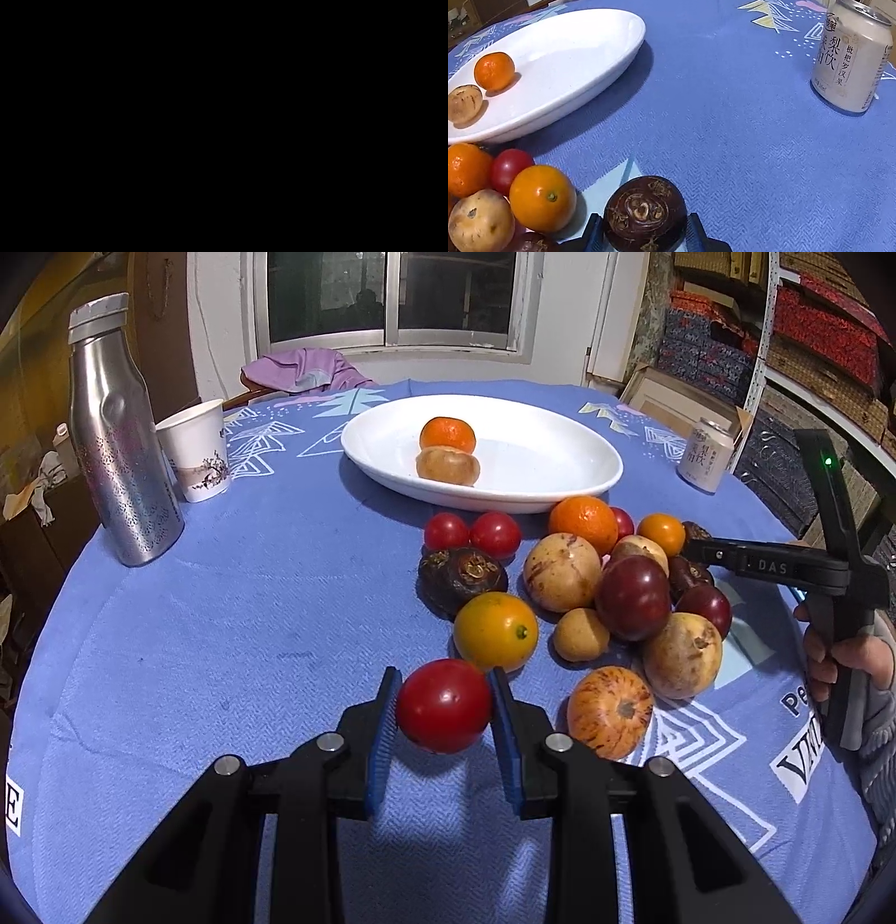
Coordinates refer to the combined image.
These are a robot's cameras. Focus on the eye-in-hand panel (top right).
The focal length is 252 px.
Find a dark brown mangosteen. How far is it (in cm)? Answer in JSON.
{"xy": [645, 217], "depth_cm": 11.0}
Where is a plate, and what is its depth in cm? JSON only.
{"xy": [570, 66], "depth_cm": 24.8}
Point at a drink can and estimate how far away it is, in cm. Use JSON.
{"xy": [850, 58], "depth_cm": 13.2}
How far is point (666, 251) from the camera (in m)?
0.112
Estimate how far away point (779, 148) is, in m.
0.154
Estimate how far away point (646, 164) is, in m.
0.159
